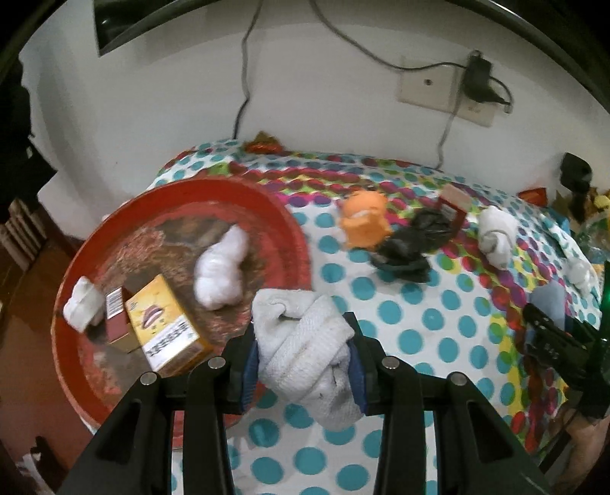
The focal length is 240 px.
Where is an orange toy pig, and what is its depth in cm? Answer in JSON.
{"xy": [365, 225], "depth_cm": 21.8}
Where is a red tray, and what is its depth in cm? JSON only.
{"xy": [162, 231], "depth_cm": 28.1}
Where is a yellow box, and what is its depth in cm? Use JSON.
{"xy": [172, 346], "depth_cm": 15.4}
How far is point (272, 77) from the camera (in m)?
0.30
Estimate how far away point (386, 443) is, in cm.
4.3
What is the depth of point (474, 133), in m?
0.28
